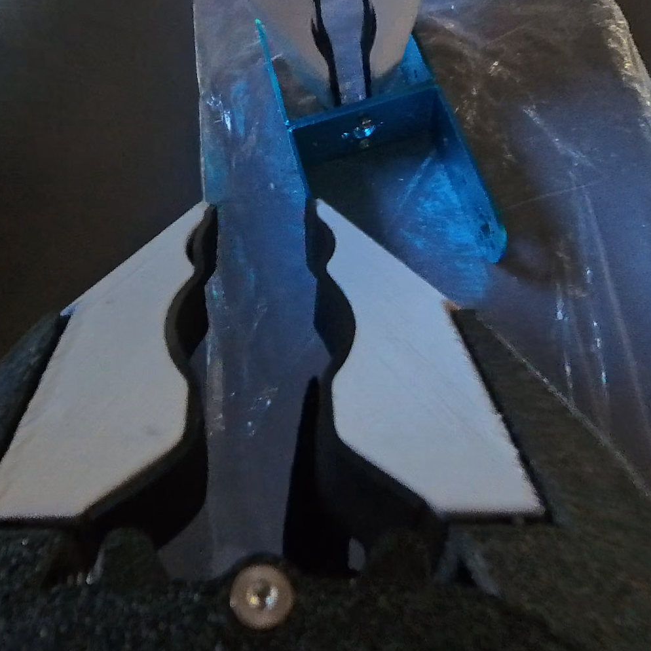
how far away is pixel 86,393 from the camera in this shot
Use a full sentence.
Pixel 86,393 sits 7.7 centimetres from the camera.
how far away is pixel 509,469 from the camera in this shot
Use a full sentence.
The camera sees pixel 509,469 at a depth of 7.4 centimetres.
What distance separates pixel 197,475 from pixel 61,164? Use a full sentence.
The distance of pixel 197,475 from pixel 61,164 is about 19.6 centimetres.
